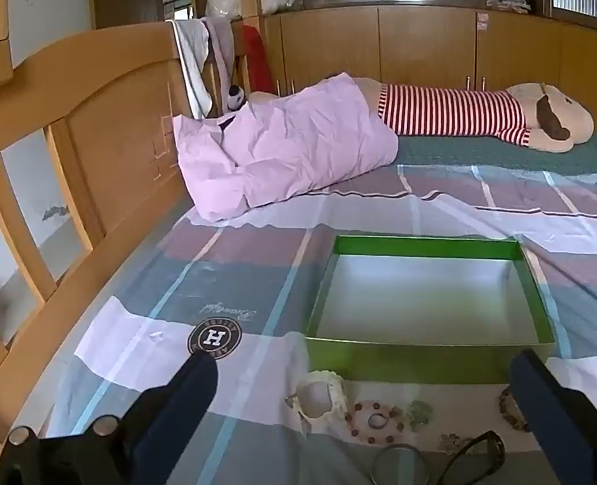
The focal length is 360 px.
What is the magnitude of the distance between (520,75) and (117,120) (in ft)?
4.571

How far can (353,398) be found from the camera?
1.214 ft

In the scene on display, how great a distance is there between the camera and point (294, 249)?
0.642m

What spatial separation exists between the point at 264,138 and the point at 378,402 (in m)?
0.646

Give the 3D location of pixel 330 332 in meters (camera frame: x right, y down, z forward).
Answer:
(0.039, 0.116, 0.449)

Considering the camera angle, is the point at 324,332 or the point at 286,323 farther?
the point at 286,323

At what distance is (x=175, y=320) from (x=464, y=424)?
427 mm

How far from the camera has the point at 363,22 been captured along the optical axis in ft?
3.826

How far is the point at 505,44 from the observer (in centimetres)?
106.4

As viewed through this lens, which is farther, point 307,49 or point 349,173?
point 307,49

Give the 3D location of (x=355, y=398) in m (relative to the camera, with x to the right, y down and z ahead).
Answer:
(0.059, 0.175, 0.370)

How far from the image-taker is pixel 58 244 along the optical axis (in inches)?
21.37

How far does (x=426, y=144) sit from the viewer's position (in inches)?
41.19

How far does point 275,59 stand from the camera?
4.317 ft

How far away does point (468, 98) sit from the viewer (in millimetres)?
1065

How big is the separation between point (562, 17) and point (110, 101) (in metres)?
1.615
